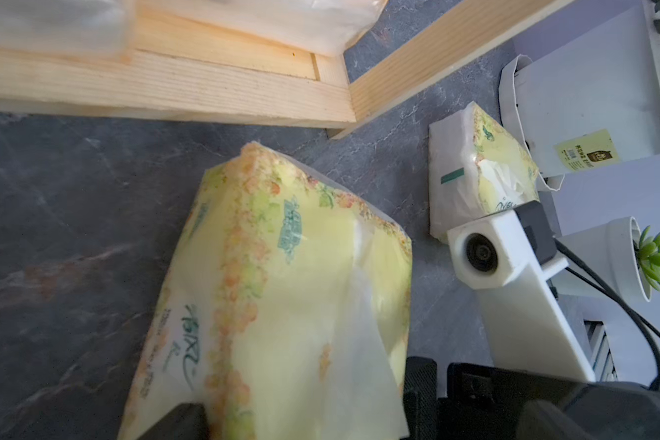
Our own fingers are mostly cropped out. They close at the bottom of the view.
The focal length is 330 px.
Input: Which direction, left or right, aligns the end effector with the yellow-green tissue pack @ (483,170)?
Output: Right.
Input: The yellow-green tissue pack @ (483,170): still ahead of the fingertips after they advance 300 mm in the direction they face? (Y/N)
Output: N.
Input: Which direction, up or down in its own view, must the hand go to point right at the yellow-green tissue pack @ (483,170)?
Output: Up.
